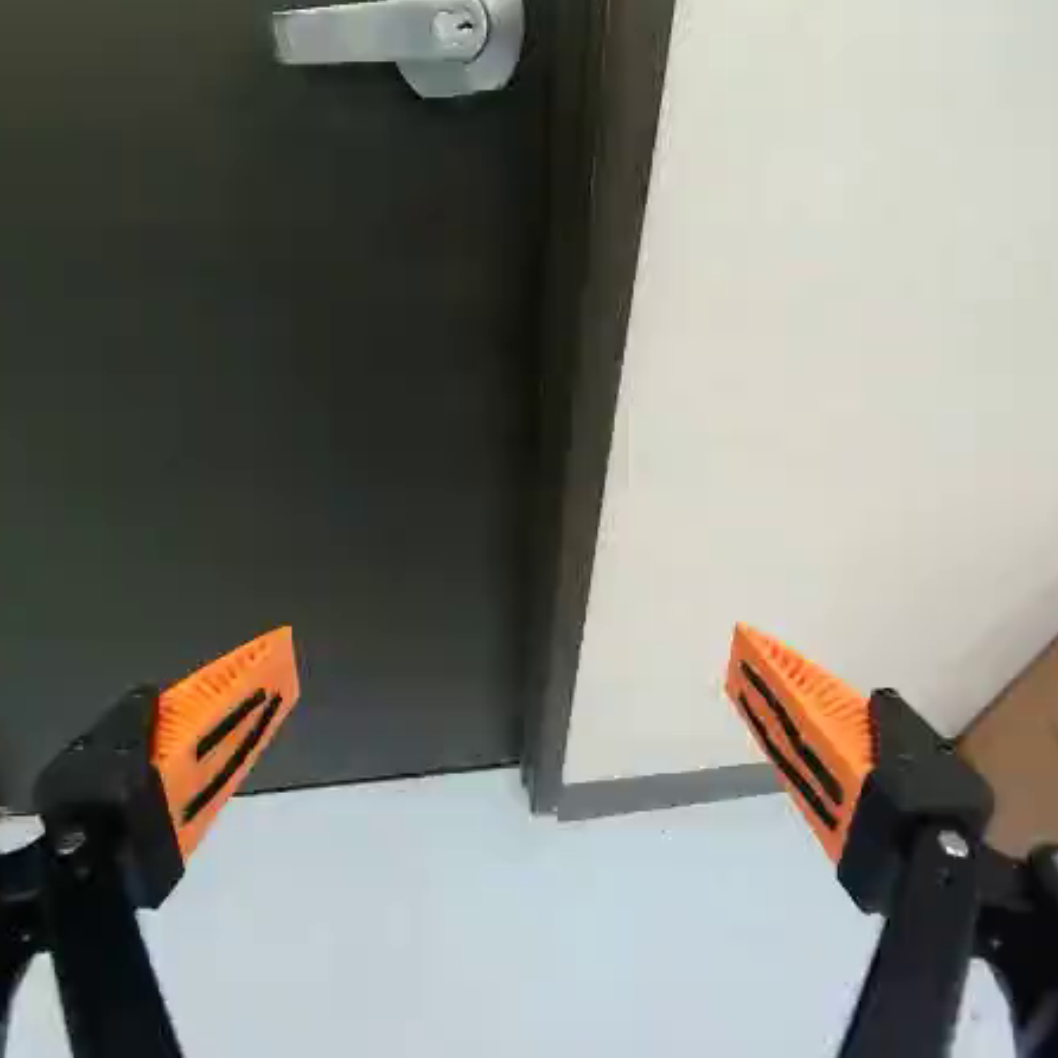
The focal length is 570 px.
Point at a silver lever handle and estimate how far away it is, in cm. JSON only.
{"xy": [375, 32], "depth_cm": 30.1}
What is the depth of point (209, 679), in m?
0.146
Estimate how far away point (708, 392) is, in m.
0.462
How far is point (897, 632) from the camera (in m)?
0.693
